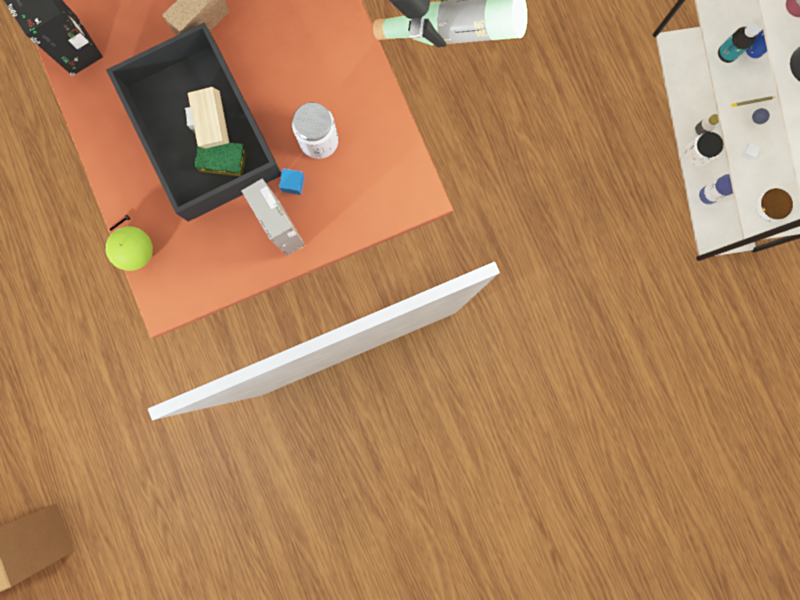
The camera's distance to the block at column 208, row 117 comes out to 128 centimetres.
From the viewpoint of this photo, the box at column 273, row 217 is 116 centimetres away.
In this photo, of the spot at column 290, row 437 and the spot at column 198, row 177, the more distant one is the spot at column 290, row 437.
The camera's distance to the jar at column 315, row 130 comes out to 125 centimetres.
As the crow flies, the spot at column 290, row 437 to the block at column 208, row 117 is 114 centimetres.
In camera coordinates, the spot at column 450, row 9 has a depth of 102 centimetres.
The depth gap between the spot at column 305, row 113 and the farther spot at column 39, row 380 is 90 centimetres.
